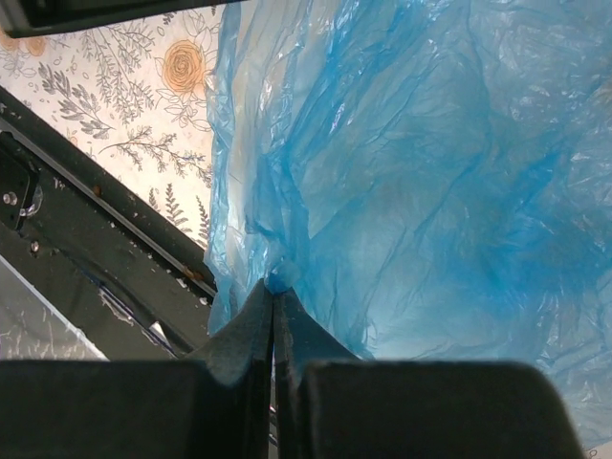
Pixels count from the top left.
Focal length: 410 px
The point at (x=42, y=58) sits 371 millimeters from the camera.
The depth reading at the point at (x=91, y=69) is 351 millimeters.
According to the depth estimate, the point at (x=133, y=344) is 368 millimeters from the camera.
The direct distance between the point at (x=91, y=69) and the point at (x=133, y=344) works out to 250 millimeters.
